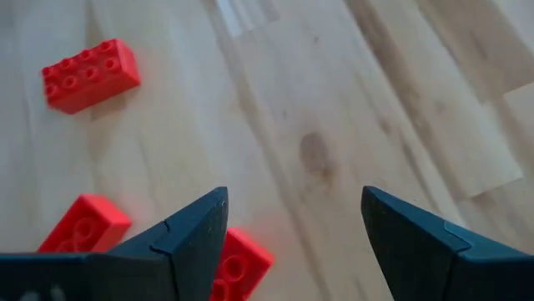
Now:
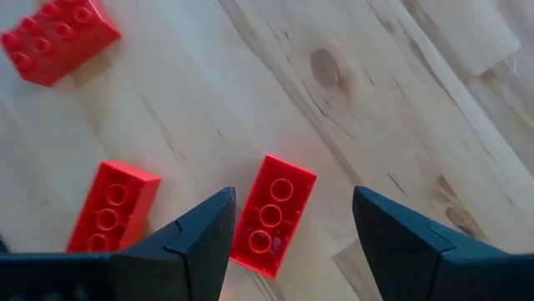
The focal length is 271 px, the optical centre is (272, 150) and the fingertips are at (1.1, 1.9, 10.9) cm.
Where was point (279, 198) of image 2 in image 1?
[229, 276]
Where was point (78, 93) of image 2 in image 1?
[90, 125]
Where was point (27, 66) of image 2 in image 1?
[55, 96]
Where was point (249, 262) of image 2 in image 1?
out of view
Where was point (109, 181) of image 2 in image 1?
[81, 215]
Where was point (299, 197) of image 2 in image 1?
[249, 281]
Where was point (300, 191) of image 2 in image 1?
[252, 275]
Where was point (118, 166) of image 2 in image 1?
[93, 202]
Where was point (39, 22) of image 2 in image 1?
[77, 63]
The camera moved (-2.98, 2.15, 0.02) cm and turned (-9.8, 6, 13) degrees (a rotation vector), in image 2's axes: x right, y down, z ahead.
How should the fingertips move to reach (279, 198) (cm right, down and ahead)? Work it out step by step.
Same point in image 1: (229, 276)
Lens distortion: small
With the camera's turn undone = (229, 276) rotated by (9.8, -6, -13) degrees = (226, 234)
Parallax in x = 226 - 279 = -53 px
Pixels from centre = 226 - 272 = -46 px
Depth = (focal length * move right - pixels from centre * move ahead) / parallax = (271 * (-2.98) - (-46) * 0.02) / (-53) = (-807.58 - (-0.92)) / (-53) = -806.66 / (-53) = 15.2 cm
Right of the camera = (x - centre x) * depth / focal length = (279 - 272) * 15.2 / 271 = 0.4 cm
Down from the camera = (y - centre y) * depth / focal length = (198 - 150) * 15.2 / 271 = 2.7 cm
Offset = (right, down, depth) - fingertips = (0.4, 2.7, 15.2) - (1.1, 1.9, 10.9) = (-0.7, 0.8, 4.3) cm
Would the fingertips close on that exact spot? no
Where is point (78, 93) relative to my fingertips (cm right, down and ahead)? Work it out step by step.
Same point in image 1: (90, 125)
Lens distortion: small
With the camera's turn undone = (90, 125) rotated by (9.8, -6, -13) degrees = (35, 123)
Parallax in x = 35 - 78 = -43 px
Pixels from centre = 35 - 272 = -237 px
Depth = (focal length * move right - pixels from centre * move ahead) / parallax = (271 * (-2.98) - (-237) * 0.02) / (-43) = (-807.58 - (-4.74)) / (-43) = -802.84 / (-43) = 18.7 cm
Right of the camera ≈ -13.6 cm
Down from the camera ≈ -4.0 cm
Offset = (right, down, depth) - fingertips = (-13.6, -4.0, 18.7) - (1.1, 1.9, 10.9) = (-14.7, -5.9, 7.8) cm
Would the fingertips close on that exact spot? no
